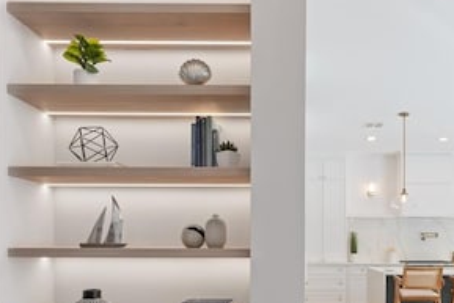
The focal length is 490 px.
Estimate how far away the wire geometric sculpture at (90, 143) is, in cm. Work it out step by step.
Opposite edges: (68, 146), (119, 146)
Actual size ≈ 23.0 cm
Apparent size = 119 − 68 = 51 px
Distance from the camera = focal length × actual size ÷ apparent size = 490 × 23.0 ÷ 51 = 221.0 cm
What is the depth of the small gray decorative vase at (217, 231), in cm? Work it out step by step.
Opposite edges: (215, 214), (215, 248)
Actual size ≈ 14.7 cm
Apparent size = 248 − 214 = 34 px
Distance from the camera = focal length × actual size ÷ apparent size = 490 × 14.7 ÷ 34 = 211.9 cm
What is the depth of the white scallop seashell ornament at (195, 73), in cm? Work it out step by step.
Opposite edges: (178, 71), (211, 71)
Actual size ≈ 14.2 cm
Apparent size = 211 − 178 = 33 px
Distance from the camera = focal length × actual size ÷ apparent size = 490 × 14.2 ÷ 33 = 210.8 cm
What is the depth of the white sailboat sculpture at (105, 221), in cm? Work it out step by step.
Opposite edges: (115, 196), (82, 247)
Actual size ≈ 25.5 cm
Apparent size = √((115 − 82)² + (247 − 196)²) = 61 px
Distance from the camera = focal length × actual size ÷ apparent size = 490 × 25.5 ÷ 61 = 204.8 cm
